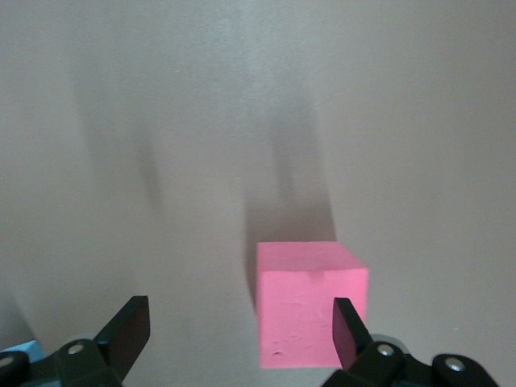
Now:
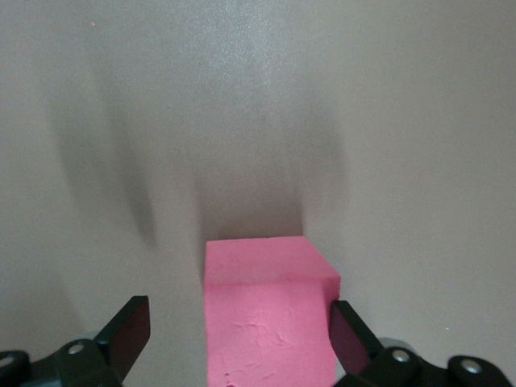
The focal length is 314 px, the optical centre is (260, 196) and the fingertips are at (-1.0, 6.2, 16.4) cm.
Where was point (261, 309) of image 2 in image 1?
[304, 292]
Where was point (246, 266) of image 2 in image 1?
[292, 259]
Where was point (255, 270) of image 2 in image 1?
[300, 262]
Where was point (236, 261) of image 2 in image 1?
[284, 256]
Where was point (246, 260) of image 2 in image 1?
[292, 255]
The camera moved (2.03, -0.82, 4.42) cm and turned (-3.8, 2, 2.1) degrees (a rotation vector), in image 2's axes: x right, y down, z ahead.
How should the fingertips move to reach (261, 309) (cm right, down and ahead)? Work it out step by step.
In image 1: (304, 292)
Lens distortion: small
Without the rotation = (304, 292) rotated by (3.8, -2, -2.1) degrees = (295, 268)
Disparity in y = 268 - 309 = -41 px
Pixels from centre = 268 - 196 = 72 px
Depth = (focal length * move down - pixels from centre * move ahead) / disparity = (314 * (-0.82) - 72 * 4.42) / (-41) = (-257.48 - 318.24) / (-41) = -575.72 / (-41) = 14.0 cm
Right of the camera = (x - centre x) * depth / focal length = (261 - 260) * 14.0 / 314 = 0.0 cm
Down from the camera = (y - centre y) * depth / focal length = (309 - 196) * 14.0 / 314 = 5.0 cm
From the fingertips = (right, down, depth) - fingertips = (0.0, 5.0, 14.0) - (-1.0, 6.2, 16.4) = (1.0, -1.2, -2.4) cm
Would the fingertips close on that exact spot? maybe
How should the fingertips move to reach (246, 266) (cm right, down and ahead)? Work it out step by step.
In image 1: (292, 259)
Lens distortion: small
Without the rotation = (292, 259) rotated by (3.8, -2, -2.1) degrees = (283, 236)
Disparity in x = 283 - 246 = 37 px
Pixels from centre = 283 - 260 = 23 px
Depth = (focal length * move right - pixels from centre * move ahead) / disparity = (314 * 2.03 - 23 * 4.42) / 37 = (637.42 - 101.66) / 37 = 535.76 / 37 = 14.5 cm
Right of the camera = (x - centre x) * depth / focal length = (246 - 260) * 14.5 / 314 = -0.6 cm
Down from the camera = (y - centre y) * depth / focal length = (266 - 196) * 14.5 / 314 = 3.2 cm
From the fingertips = (right, down, depth) - fingertips = (-0.6, 3.2, 14.5) - (-1.0, 6.2, 16.4) = (0.4, -3.0, -1.9) cm
Would the fingertips close on that exact spot? no
